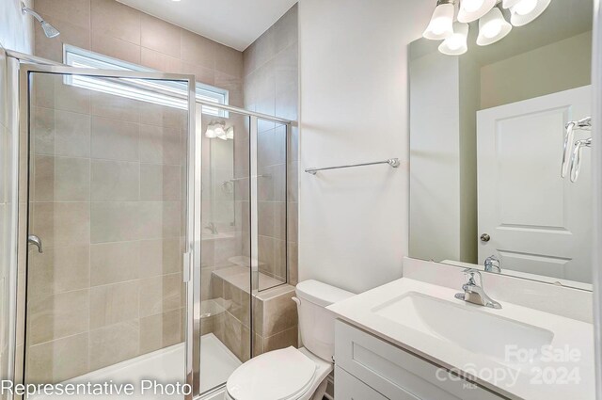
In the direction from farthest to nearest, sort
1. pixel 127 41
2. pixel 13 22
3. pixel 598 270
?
pixel 127 41, pixel 13 22, pixel 598 270

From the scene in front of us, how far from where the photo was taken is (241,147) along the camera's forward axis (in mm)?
1843

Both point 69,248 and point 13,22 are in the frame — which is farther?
point 69,248

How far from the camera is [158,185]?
1673 mm

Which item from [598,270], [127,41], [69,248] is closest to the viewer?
[598,270]

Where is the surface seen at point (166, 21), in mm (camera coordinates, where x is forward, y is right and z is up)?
(2029, -1061, 1405)

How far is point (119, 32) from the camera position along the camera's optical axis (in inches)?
72.5

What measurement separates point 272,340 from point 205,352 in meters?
0.44

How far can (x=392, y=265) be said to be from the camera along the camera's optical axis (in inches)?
52.0

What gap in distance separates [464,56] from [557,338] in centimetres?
107

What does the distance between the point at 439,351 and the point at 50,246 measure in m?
1.97

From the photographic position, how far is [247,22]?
208cm

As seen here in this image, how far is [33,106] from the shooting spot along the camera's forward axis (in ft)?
4.32

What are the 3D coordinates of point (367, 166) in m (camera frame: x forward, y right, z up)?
(1.43, 0.37, 0.19)

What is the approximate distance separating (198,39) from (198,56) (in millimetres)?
143

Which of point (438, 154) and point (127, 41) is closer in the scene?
point (438, 154)

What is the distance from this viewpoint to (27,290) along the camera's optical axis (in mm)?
1350

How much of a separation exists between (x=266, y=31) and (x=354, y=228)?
183cm

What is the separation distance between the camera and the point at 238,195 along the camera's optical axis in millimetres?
1851

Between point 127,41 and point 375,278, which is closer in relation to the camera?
point 375,278

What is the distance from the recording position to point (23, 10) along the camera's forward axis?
132 cm

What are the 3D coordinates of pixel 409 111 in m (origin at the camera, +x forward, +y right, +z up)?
(1.25, 0.53, 0.43)

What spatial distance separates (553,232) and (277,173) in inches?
60.6
